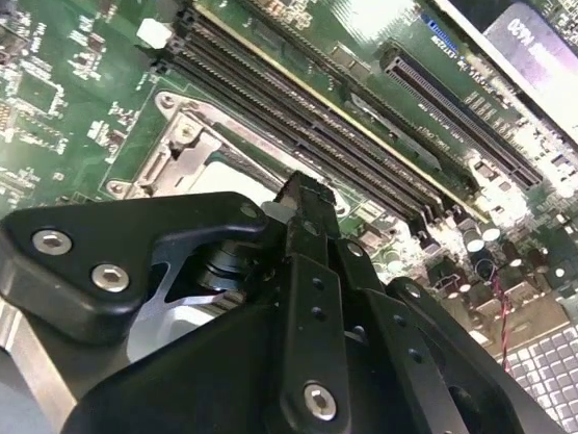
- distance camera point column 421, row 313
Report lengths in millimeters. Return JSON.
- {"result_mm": 113}
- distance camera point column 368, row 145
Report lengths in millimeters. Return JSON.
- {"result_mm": 182}
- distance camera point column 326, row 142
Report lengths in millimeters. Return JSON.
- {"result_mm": 177}
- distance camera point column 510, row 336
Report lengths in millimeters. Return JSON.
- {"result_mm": 227}
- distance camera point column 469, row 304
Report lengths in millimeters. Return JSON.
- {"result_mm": 237}
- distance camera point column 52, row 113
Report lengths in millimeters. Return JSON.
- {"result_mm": 175}
